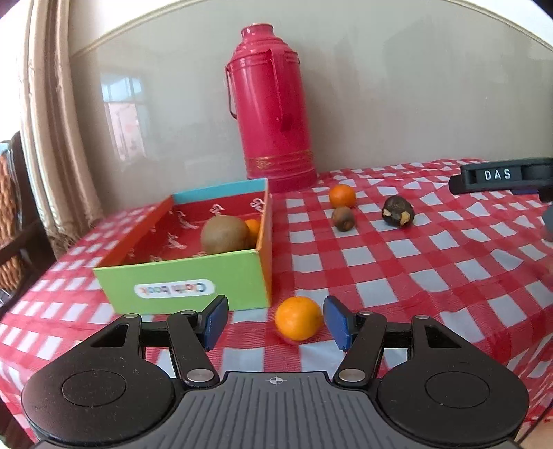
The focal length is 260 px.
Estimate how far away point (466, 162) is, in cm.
55.3
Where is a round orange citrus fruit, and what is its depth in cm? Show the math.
Pixel: (297, 318)
Endpoints: (281, 302), (314, 335)
Size in pixels = √((314 - 281)² + (335 - 302)²) = 47 px
Physical size ≈ 3.2 cm
Depth = focal length × physical size / size in pixels = 260 × 3.2 / 47 = 17.7 cm
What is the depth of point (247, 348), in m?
0.17
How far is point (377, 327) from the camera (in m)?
0.09
